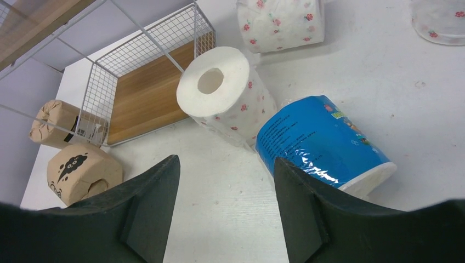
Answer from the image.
After mirroring the image left-to-right, would the blue-wrapped paper towel roll near x=308, y=134 sit to the right or left of the printed tan roll near x=84, y=172? left
After img = np.fliplr(img), which side of the printed tan roll near x=84, y=172 is the blue-wrapped paper towel roll near x=308, y=134 on, left or right? left
